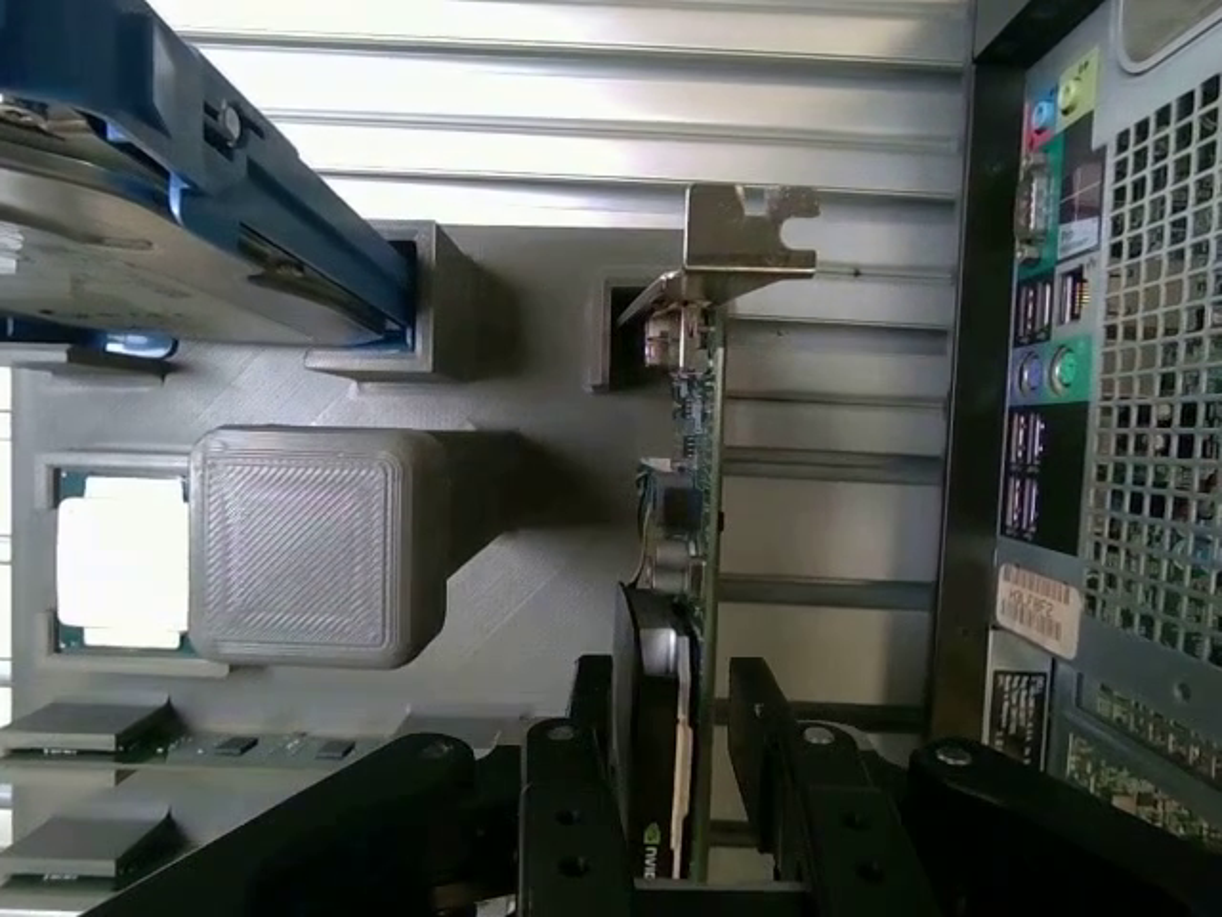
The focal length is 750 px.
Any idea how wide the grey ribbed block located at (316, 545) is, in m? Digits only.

0.030

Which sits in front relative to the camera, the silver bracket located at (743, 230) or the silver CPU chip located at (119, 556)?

silver bracket

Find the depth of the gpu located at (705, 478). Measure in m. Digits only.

0.152

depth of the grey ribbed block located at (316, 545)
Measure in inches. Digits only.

3.4

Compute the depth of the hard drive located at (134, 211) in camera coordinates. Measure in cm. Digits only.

9.8

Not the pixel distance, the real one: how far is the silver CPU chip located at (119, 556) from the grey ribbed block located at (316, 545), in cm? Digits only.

16.9

